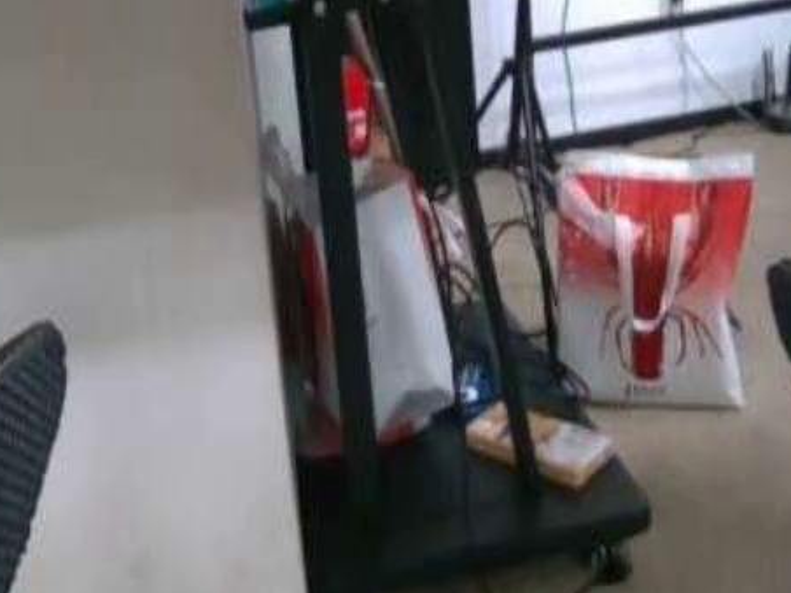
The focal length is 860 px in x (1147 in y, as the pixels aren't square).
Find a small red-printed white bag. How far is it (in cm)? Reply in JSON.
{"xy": [651, 224], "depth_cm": 133.4}
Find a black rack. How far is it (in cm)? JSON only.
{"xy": [412, 513], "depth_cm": 108.7}
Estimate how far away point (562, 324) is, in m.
1.428
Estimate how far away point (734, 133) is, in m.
2.916
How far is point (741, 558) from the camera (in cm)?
106.2
